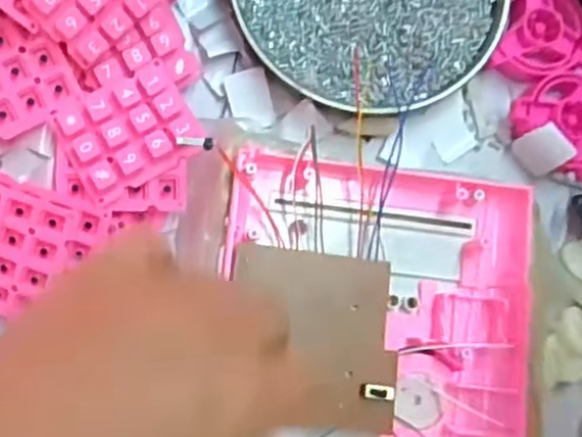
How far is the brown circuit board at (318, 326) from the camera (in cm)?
29.0
